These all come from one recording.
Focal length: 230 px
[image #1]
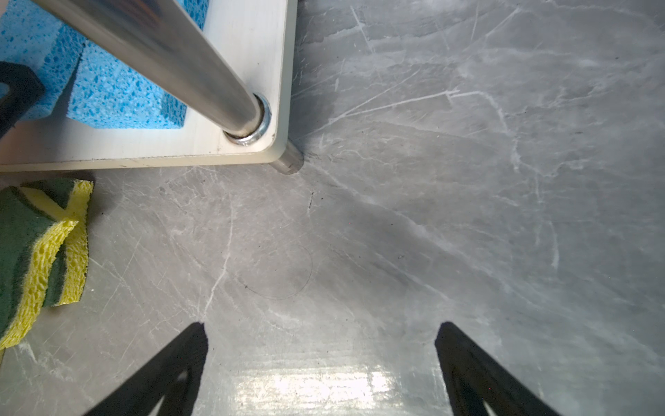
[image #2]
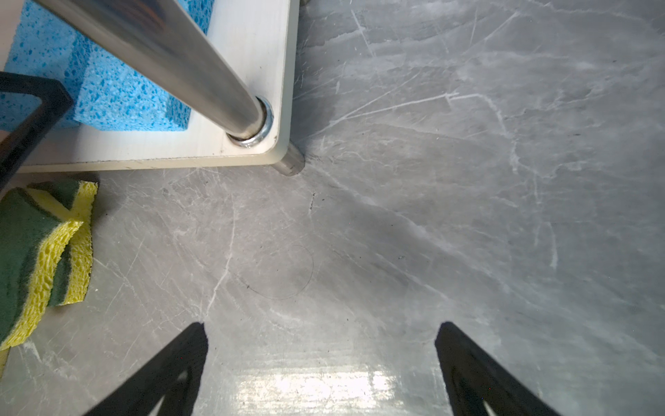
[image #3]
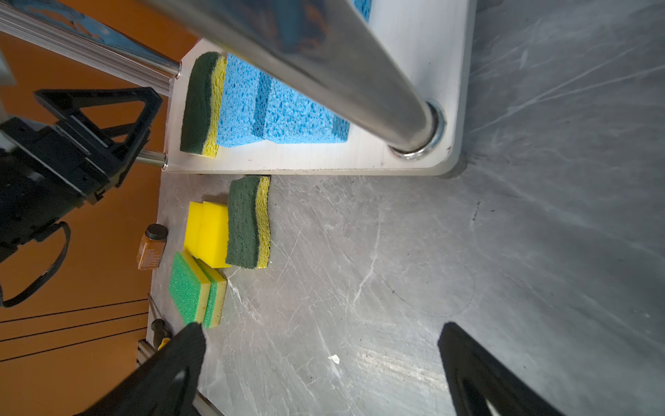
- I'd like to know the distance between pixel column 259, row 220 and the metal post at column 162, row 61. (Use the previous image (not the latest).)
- approximately 5.2 in
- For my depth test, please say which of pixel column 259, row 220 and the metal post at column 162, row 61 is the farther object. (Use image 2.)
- pixel column 259, row 220
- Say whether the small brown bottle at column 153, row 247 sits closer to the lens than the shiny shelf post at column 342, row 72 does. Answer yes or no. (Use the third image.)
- no
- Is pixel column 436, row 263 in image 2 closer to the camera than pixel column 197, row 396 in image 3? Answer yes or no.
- yes
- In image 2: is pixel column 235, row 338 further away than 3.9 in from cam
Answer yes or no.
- yes
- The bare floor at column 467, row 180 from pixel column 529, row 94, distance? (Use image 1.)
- approximately 2.8 in
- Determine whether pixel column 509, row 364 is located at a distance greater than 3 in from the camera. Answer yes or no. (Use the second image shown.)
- yes
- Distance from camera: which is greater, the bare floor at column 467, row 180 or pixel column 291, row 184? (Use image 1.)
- pixel column 291, row 184
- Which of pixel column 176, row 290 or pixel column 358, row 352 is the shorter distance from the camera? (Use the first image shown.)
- pixel column 358, row 352
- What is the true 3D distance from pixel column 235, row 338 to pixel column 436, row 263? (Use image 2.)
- approximately 6.4 in
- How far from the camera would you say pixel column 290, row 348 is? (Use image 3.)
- approximately 10.2 in
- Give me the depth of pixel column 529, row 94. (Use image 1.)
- approximately 6.4 in
